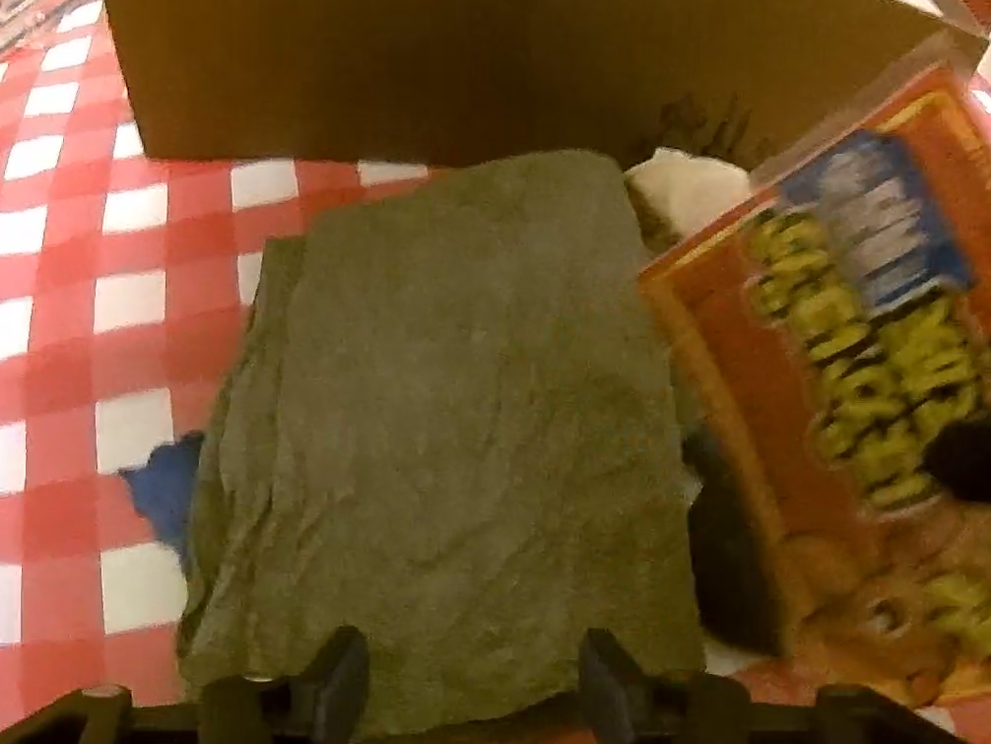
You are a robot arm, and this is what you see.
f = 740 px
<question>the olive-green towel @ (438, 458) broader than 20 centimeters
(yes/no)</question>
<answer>no</answer>
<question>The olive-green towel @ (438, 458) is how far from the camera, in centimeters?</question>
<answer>In this image, the depth of the olive-green towel @ (438, 458) is roughly 19.5 centimeters.</answer>
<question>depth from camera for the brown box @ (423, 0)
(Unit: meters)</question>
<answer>Seen from the camera, the brown box @ (423, 0) lies at a depth of 0.223 meters.</answer>
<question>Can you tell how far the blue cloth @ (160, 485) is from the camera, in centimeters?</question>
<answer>The blue cloth @ (160, 485) sits 21.8 centimeters from the camera.</answer>
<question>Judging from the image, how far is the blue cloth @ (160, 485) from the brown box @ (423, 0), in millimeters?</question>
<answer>The 3D distance between the blue cloth @ (160, 485) and the brown box @ (423, 0) comes to 189 millimeters.</answer>
